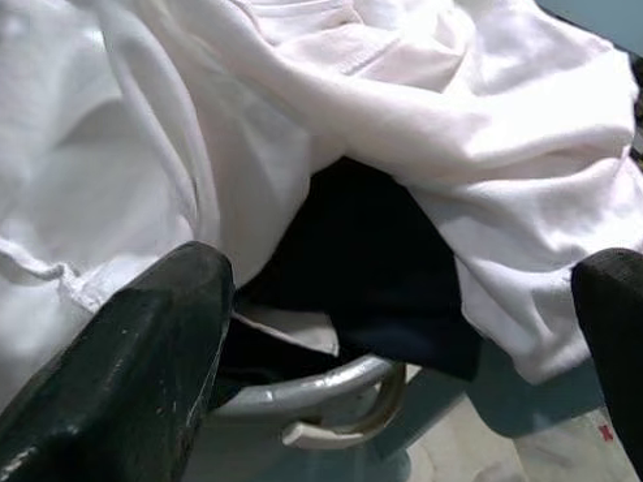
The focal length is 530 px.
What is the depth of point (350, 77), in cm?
22.9
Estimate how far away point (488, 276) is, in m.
0.262
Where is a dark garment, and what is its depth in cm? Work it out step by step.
Position in the image: (361, 258)
Endpoints: (345, 354), (422, 214)
Span in pixels = √((422 − 345)² + (354 − 214)²) = 160 px
True span ≈ 8.5 cm
Depth = focal length × true span ÷ span in pixels = 530 × 8.5 ÷ 160 = 28.2 cm
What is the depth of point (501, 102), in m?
0.288
